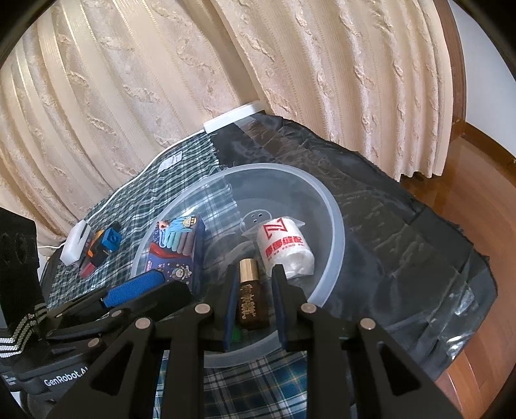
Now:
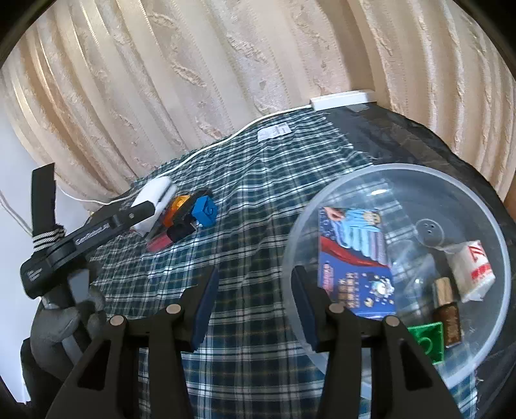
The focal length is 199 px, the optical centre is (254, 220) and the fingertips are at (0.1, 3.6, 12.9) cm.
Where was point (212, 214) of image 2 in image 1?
[117, 241]
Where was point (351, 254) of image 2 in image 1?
[164, 251]
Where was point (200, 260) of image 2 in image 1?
[108, 275]
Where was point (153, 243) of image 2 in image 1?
[84, 270]
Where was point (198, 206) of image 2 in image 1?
[104, 237]
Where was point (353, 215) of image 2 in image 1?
[175, 223]
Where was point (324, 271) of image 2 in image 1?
[147, 265]
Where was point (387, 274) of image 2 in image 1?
[188, 262]
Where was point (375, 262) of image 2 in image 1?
[180, 254]
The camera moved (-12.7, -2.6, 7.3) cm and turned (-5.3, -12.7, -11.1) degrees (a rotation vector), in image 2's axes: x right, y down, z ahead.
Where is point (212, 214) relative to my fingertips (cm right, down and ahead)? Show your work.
Same point in image 1: (117, 241)
Lens distortion: too large to triangulate
Depth ~ 28.8 cm
Right of the camera = (x - centre x) * depth / focal length = (212 - 254) * 28.8 / 199 = -6.1 cm
Down from the camera = (y - centre y) * depth / focal length = (214 - 220) * 28.8 / 199 = -0.9 cm
From the fingertips = (right, down, depth) - fingertips = (-6.1, -0.9, 28.8) - (0.1, 3.6, 12.9) = (-6.2, -4.5, 15.9) cm
Is that point where the fingertips would close? no
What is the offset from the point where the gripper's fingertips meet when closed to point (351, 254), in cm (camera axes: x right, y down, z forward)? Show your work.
Same point in image 1: (164, 251)
Lens distortion: too large to triangulate
Depth ~ 13.8 cm
Right of the camera ~ 7.4 cm
Down from the camera ~ 2.6 cm
From the fingertips = (right, down, depth) - fingertips = (7.4, 2.6, 13.8) - (0.1, 3.6, 12.9) = (7.3, -1.0, 0.9) cm
Is that point where the fingertips would close? no
